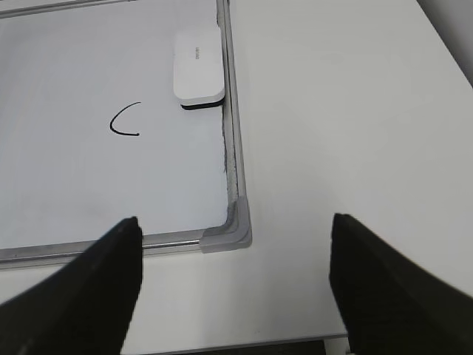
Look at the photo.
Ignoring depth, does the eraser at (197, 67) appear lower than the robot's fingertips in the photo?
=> No.
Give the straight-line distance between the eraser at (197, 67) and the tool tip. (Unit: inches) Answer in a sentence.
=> Measured at the fingertips, my distance to the eraser at (197, 67) is 14 in.
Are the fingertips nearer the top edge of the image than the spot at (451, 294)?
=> Yes.
